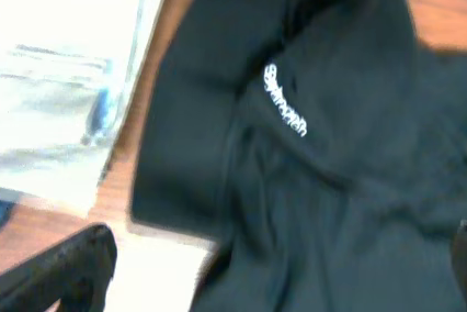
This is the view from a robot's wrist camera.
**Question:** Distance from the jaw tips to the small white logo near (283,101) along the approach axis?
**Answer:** About 16.5cm.

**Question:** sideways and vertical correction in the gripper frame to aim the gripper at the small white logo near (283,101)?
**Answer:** Left 0.1cm / down 3.3cm.

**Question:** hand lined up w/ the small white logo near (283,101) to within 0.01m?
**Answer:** No.

